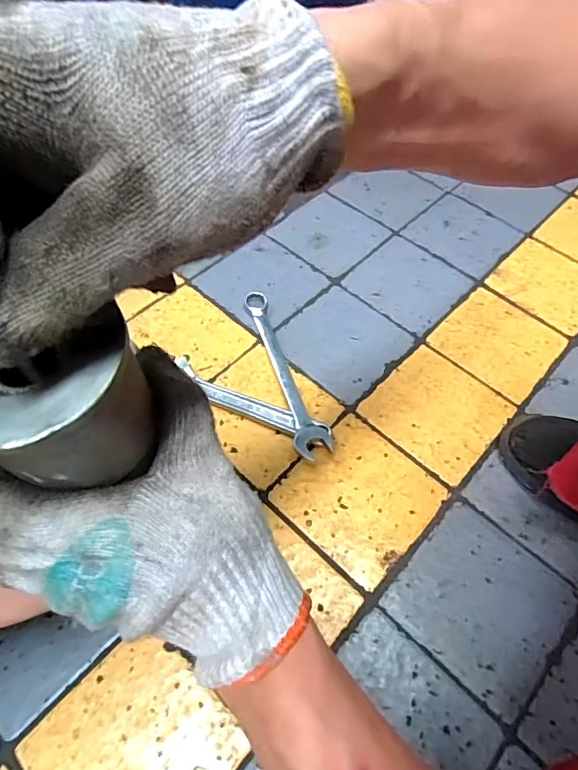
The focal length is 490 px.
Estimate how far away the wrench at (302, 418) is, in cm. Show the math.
Opposite edges: (254, 292), (313, 461)
Real size parallel to the image plane ≈ 22.7 cm
Size in the image = sqrt((313 - 254)^2 + (461 - 292)^2) = 179 px
Depth = focal length * real size / size in the image = 490 * 22.7 / 179 = 62.1 cm
